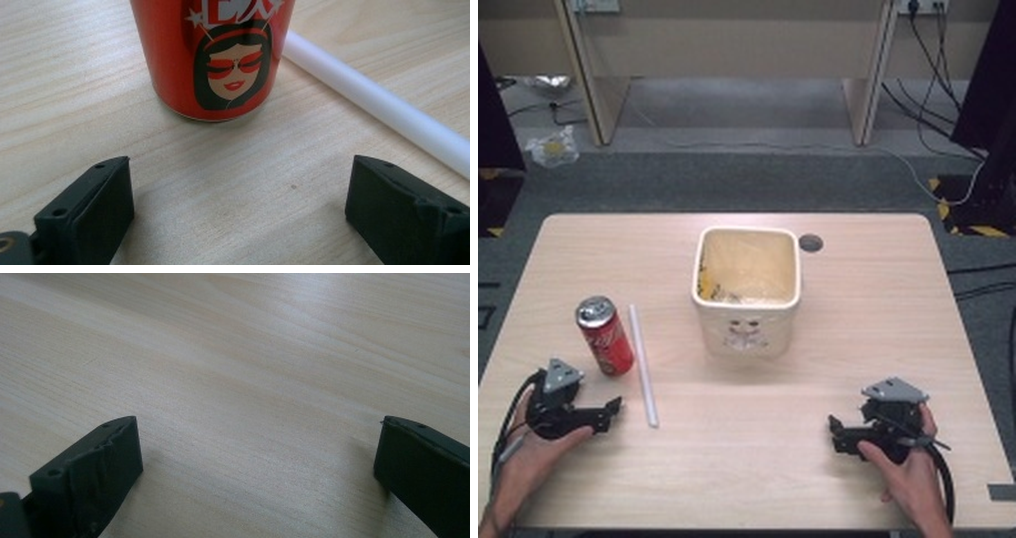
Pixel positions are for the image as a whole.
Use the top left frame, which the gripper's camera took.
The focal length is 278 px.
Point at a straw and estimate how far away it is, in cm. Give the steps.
Pixel: (390, 109)
Endpoints: (383, 122), (398, 98)
Size in pixels = √((398 - 383)² + (122 - 98)²) = 28 px
True size ≈ 1.3 cm
Depth = focal length · true size / size in pixels = 278 · 1.3 / 28 = 12.9 cm
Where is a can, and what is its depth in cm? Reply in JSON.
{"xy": [215, 58], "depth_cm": 8.9}
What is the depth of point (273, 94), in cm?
13.1
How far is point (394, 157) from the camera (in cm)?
11.5
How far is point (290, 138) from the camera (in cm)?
11.9
